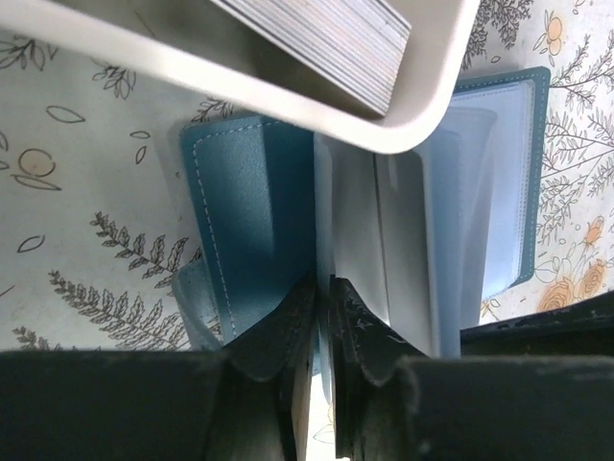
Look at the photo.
farthest of the spot at pixel x=460, y=439 and the spot at pixel x=479, y=90 ... the spot at pixel x=479, y=90
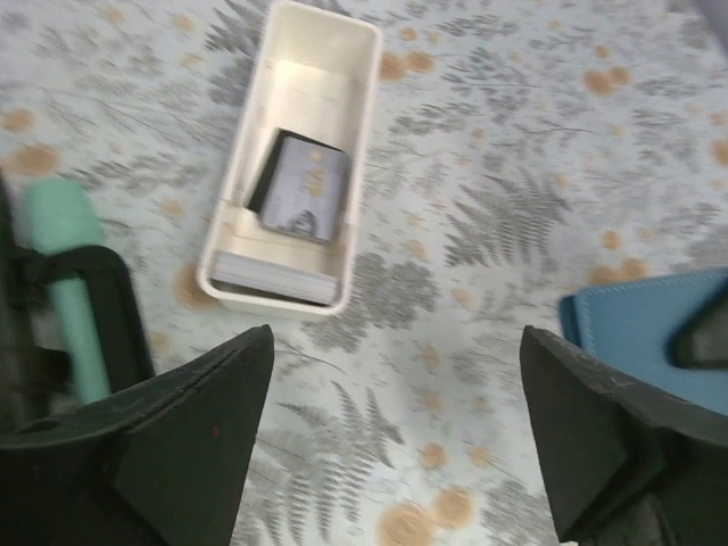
farthest of the spot at pixel x=300, y=125 and the spot at pixel x=598, y=93 ... the spot at pixel x=598, y=93
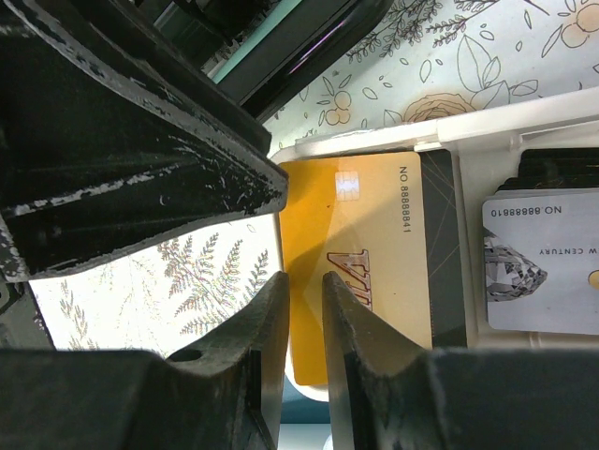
farthest of the spot at pixel x=137, y=157 and the spot at pixel x=298, y=82 ... the spot at pixel x=298, y=82
